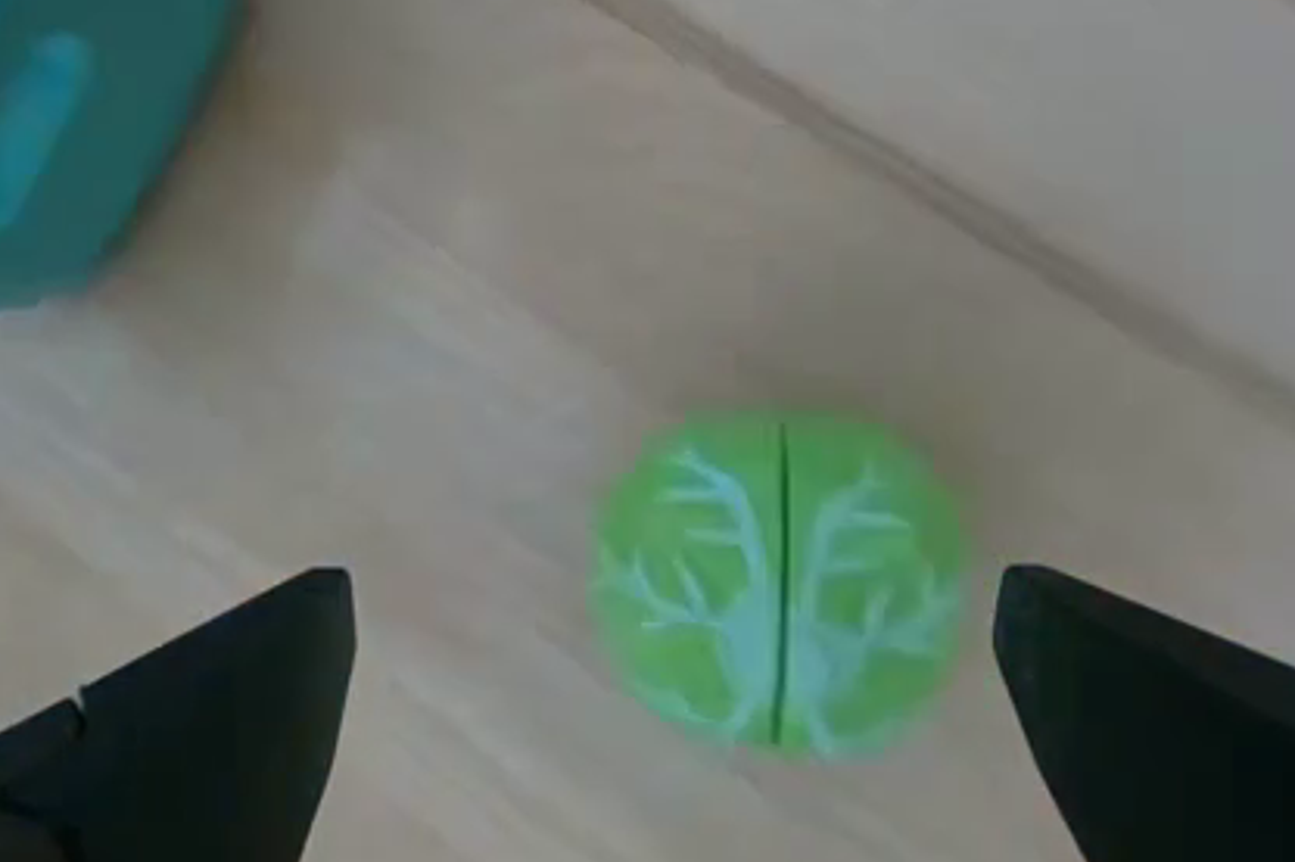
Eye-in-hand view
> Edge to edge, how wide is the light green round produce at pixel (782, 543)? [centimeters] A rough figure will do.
4 cm
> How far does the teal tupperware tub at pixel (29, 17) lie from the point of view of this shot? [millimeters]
127 mm
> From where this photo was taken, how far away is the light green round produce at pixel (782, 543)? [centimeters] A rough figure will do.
12 cm
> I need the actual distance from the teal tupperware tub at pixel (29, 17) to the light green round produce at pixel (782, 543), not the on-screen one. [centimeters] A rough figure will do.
11 cm
